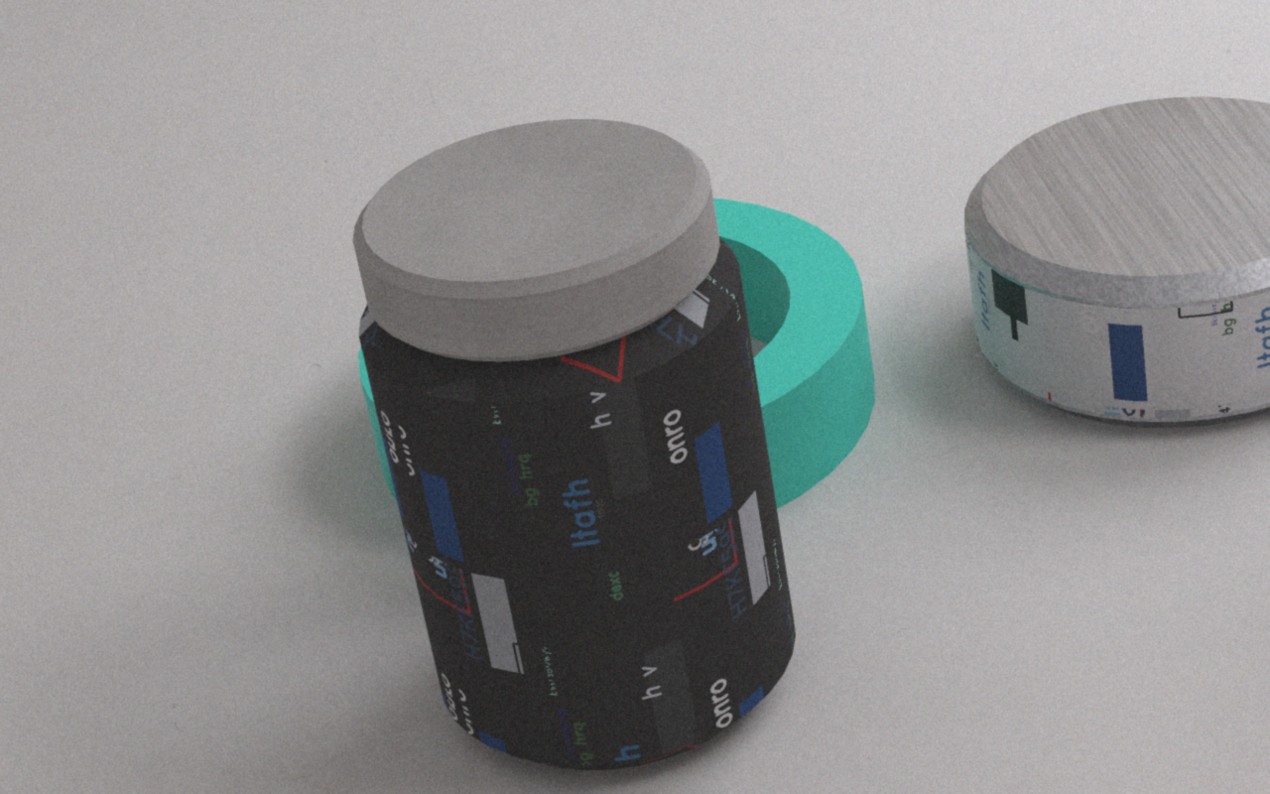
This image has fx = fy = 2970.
If you stretched a string from the jar at [575, 441] straight to pixel [444, 575], how long would it be (cm)? Tell me briefly.
About 4.2 cm, straight-line.
If you stretched a string from pixel [905, 593] straight to pixel [827, 366], how long would it be (cm)? Tell me briefly.
About 5.4 cm, straight-line.
If you stretched a string from pixel [363, 637] straight to pixel [804, 404], how long would it be (cm)? Tell me briefly.
About 9.7 cm, straight-line.
If you stretched a string from pixel [134, 2] straight to pixel [755, 304], how long would it be (cm)? Tell me briefly.
About 30.1 cm, straight-line.
I'd like to know which is nearer the camera: pixel [804, 404] or the jar at [575, 441]. Answer in a sentence.
The jar at [575, 441] is nearer the lens.
Is pixel [444, 575] at less than 70 cm from the camera?
yep
Estimate depth: pixel [905, 593]. Answer in cm. Answer in a sentence.
That's 55.9 cm.
Please tell me the depth of pixel [755, 304] as seen from the camera. Answer in cm. Tell me briefly.
64.2 cm, roughly.
